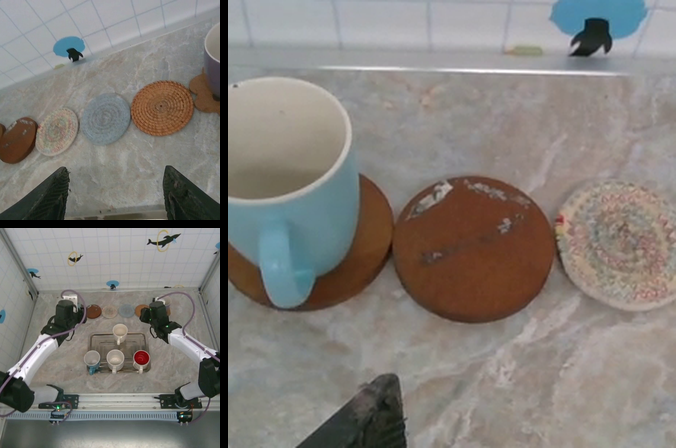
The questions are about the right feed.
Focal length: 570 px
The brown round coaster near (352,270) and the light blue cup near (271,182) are 7.2 cm apart.
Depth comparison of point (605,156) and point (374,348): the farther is point (605,156).
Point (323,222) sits 30.8 cm from the camera.
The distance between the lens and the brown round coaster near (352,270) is 37.7 cm.
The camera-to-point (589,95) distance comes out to 48.6 cm.
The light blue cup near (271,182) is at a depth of 36.3 cm.
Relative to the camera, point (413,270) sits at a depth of 37.7 cm.
